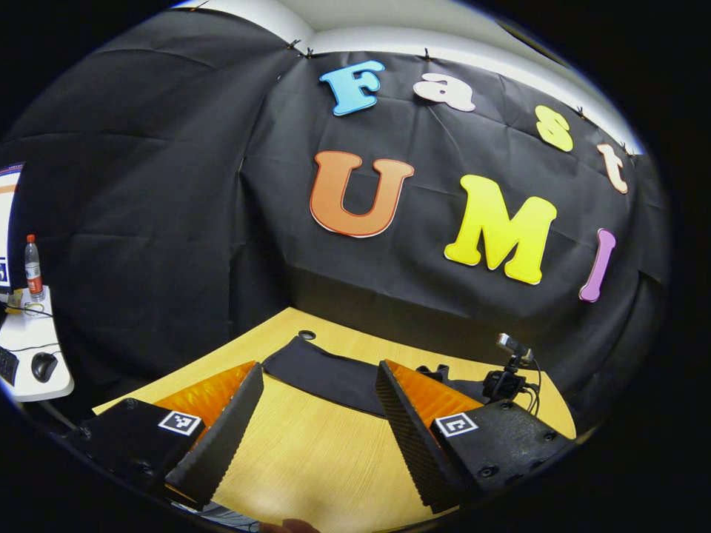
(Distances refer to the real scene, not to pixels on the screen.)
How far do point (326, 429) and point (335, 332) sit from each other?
418 millimetres

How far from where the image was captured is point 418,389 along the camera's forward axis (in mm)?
106

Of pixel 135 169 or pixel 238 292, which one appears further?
pixel 238 292

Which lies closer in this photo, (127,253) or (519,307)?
(127,253)

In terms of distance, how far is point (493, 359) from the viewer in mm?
671

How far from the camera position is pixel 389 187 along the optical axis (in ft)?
2.290

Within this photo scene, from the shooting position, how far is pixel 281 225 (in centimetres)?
75.5

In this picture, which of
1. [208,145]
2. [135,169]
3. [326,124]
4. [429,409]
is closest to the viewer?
[429,409]

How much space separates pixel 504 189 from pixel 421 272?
40.2 cm

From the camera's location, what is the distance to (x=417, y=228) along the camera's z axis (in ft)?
2.240

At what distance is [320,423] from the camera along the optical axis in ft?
1.080

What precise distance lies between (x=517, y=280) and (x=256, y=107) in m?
1.155

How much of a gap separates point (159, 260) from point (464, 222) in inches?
36.40

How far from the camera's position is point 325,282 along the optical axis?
761mm

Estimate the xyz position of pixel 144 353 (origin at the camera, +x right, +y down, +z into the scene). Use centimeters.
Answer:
(-68.9, 33.2, 50.9)

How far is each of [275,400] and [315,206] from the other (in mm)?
639

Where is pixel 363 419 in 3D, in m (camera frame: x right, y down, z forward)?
(0.025, 0.321, 0.360)

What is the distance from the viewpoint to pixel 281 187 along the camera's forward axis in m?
0.742

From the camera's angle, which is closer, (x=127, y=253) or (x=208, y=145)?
(x=127, y=253)

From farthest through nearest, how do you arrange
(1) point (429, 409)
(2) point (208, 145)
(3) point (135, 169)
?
(2) point (208, 145) → (3) point (135, 169) → (1) point (429, 409)

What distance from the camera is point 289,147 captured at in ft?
2.399

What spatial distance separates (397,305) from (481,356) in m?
0.369

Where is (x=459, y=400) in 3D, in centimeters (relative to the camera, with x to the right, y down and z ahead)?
(5.2, 7.1, 9.0)
